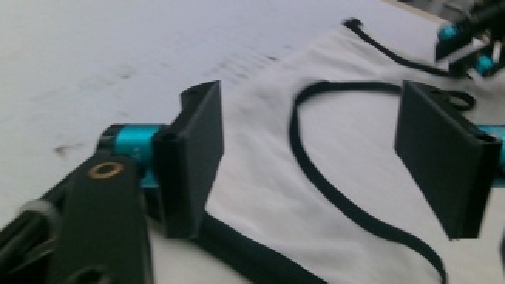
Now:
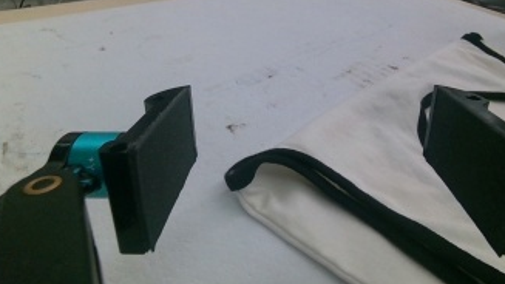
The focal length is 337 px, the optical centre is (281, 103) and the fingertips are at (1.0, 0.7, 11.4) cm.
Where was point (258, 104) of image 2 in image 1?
[105, 114]
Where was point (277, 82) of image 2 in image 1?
[134, 83]
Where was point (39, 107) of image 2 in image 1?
out of view
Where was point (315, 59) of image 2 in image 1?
[186, 52]
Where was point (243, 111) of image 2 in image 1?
[82, 126]
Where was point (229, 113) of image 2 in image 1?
[62, 130]
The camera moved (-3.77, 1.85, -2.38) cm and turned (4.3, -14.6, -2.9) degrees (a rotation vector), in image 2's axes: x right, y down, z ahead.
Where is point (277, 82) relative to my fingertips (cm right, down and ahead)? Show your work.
Match in image 1: (134, 83)
Lens distortion: small
Corrected for the turn = (134, 83) rotated by (-4.3, 14.6, 2.9) degrees = (228, 104)
Disparity in x = 228 - 277 = -49 px
Pixels from centre = 228 - 281 = -53 px
Depth = (focal length × move right - pixels from centre × move ahead) / disparity = (337 × (-3.77) - (-53) × (-2.38)) / (-49) = (-1270.49 - 126.14) / (-49) = -1396.63 / (-49) = 28.5 cm
Right of the camera = (x - centre x) × depth / focal length = (277 - 281) × 28.5 / 337 = -0.3 cm
Down from the camera = (y - centre y) × depth / focal length = (82 - 103) × 28.5 / 337 = -1.8 cm
Offset = (right, down, depth) - fingertips = (-0.3, -1.8, 28.5) - (1.0, 0.7, 11.4) = (-1.3, -2.5, 17.1) cm
Would the fingertips close on that exact spot? no
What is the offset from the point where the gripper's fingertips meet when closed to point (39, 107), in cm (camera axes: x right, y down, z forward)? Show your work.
Match in image 1: out of view, so can't triangulate
Estimated depth ≈ 22.0 cm
Right of the camera ≈ -16.0 cm
Down from the camera ≈ 0.3 cm
Offset = (right, down, depth) - fingertips = (-16.0, 0.3, 22.0) - (1.0, 0.7, 11.4) = (-17.0, -0.4, 10.6) cm
Would the fingertips close on that exact spot? no
